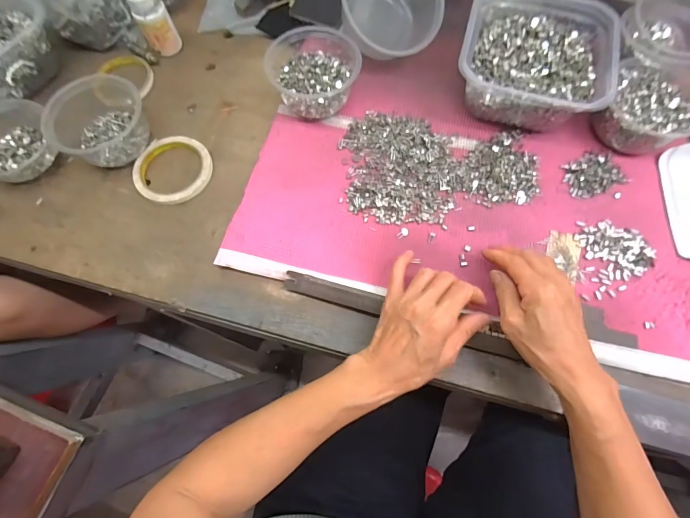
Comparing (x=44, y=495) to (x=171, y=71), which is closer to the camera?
(x=44, y=495)

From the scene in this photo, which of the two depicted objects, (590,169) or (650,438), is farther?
(590,169)

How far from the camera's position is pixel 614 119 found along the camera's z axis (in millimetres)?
422

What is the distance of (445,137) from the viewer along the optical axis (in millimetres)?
469

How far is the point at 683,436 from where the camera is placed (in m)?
0.35

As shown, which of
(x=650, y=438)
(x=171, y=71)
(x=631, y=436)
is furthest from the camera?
(x=171, y=71)

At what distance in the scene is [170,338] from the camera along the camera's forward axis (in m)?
1.02

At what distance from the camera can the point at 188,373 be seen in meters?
1.04

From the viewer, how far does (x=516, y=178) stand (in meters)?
0.44

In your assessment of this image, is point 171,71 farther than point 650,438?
Yes

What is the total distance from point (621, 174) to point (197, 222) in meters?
0.52

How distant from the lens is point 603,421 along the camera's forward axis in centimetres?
28.4

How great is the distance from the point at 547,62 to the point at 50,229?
652 millimetres

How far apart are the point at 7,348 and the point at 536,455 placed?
802 mm

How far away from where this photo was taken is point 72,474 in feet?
1.36

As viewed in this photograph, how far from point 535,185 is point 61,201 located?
23.32 inches

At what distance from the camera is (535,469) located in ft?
1.51

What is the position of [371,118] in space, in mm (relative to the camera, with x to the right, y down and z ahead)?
(35, -184, 478)

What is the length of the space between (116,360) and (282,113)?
0.80 metres

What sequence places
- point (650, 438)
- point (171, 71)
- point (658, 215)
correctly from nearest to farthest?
1. point (650, 438)
2. point (658, 215)
3. point (171, 71)

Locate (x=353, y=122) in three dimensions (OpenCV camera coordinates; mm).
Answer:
(12, -180, 481)

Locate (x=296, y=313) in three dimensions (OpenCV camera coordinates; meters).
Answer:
(-0.055, 0.061, 0.410)

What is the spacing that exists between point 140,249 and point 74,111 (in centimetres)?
20.4
